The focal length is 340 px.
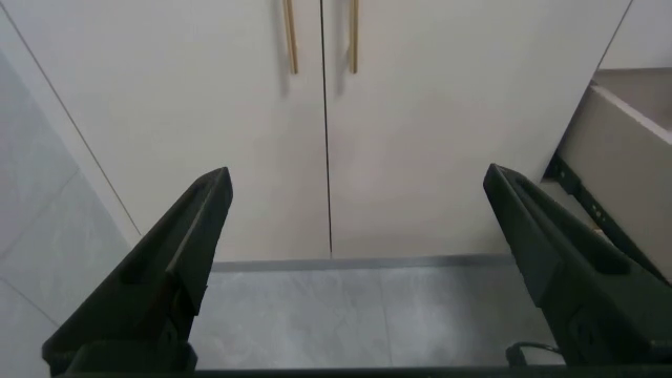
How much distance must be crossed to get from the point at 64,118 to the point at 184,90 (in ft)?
0.703

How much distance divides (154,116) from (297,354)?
563 mm

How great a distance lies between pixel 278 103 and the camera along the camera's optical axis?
1.745 feet

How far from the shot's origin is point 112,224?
692mm

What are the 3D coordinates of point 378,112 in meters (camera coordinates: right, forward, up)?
(0.072, 0.545, 0.126)

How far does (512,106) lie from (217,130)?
1.565 ft

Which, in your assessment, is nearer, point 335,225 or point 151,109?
point 151,109

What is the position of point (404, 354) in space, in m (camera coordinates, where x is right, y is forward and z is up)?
(0.158, 0.749, -0.356)

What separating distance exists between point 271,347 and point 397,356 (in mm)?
281

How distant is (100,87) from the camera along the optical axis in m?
0.513

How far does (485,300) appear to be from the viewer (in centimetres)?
83.0

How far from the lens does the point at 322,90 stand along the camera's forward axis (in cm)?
51.9

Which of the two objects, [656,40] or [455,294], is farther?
[455,294]

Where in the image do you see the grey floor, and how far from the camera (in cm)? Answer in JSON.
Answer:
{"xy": [357, 305], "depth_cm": 83.1}

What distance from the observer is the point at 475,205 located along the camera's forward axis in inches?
27.09

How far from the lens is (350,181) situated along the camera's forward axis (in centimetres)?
64.1

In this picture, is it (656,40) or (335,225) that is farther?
(335,225)

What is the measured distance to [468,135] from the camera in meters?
0.577
